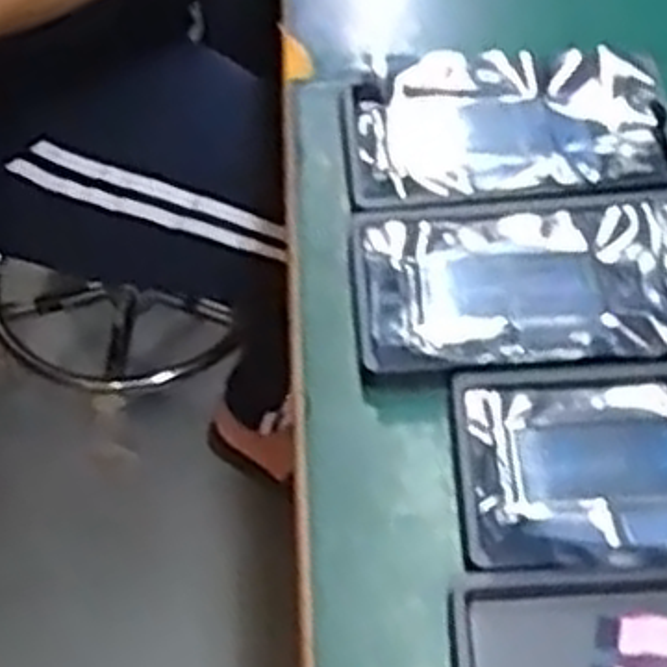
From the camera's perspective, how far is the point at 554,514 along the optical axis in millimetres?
486

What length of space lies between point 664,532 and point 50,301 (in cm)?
97.1

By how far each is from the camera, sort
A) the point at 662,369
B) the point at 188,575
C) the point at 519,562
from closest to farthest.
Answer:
the point at 519,562, the point at 662,369, the point at 188,575

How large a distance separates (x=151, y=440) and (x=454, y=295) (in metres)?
0.800

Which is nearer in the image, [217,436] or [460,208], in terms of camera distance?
[460,208]

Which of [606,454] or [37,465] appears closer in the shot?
[606,454]

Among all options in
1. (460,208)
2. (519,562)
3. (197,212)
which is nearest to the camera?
(519,562)

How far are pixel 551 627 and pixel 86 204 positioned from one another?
0.605m

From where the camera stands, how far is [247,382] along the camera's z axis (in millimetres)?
1305

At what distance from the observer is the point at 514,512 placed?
48.7cm

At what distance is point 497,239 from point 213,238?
0.440 m

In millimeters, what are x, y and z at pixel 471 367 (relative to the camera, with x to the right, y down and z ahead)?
(58, 15, 523)

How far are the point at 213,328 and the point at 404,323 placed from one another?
0.849 metres

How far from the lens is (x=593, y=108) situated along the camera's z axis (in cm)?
64.3

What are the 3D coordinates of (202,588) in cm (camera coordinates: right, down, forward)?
(-13.4, 26.2, 127.0)

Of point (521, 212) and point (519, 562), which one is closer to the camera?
point (519, 562)

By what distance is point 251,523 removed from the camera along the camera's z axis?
4.204 ft

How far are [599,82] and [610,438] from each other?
0.692ft

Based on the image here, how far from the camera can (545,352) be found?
1.741 feet

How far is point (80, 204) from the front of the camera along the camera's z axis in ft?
3.158

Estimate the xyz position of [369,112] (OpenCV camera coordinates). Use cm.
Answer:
(1.8, -10.8, 62.7)

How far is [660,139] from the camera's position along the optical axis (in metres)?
0.606

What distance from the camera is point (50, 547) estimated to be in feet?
4.252
